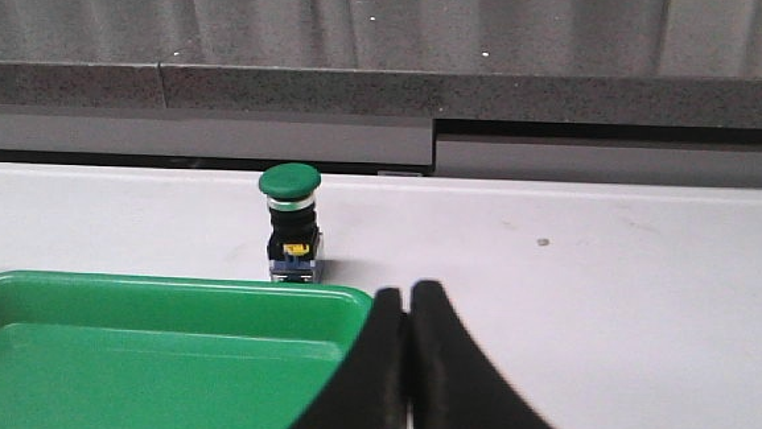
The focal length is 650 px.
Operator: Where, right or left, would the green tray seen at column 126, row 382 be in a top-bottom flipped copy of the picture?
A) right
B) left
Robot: B
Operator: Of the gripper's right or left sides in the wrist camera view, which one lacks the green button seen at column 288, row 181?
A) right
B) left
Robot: A
